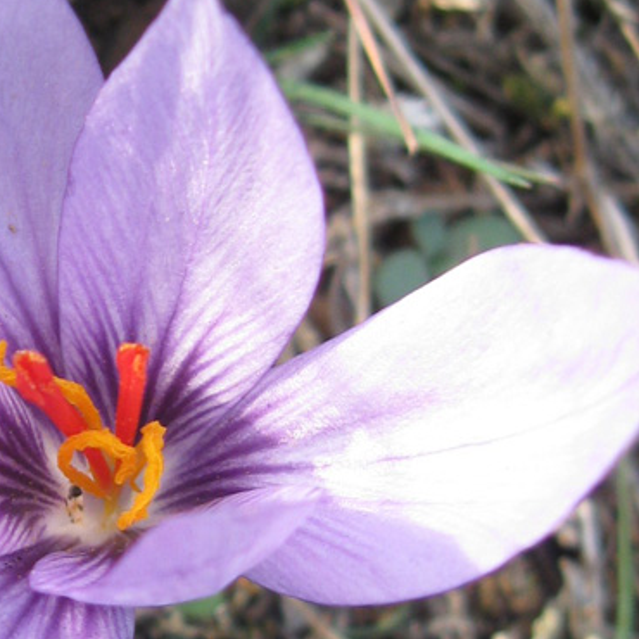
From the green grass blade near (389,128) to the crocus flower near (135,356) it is 4.8 centimeters.
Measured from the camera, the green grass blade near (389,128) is 17.2 centimeters away.
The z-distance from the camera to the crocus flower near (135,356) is 13.7 centimeters.
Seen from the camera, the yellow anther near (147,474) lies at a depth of 13.7 centimeters.
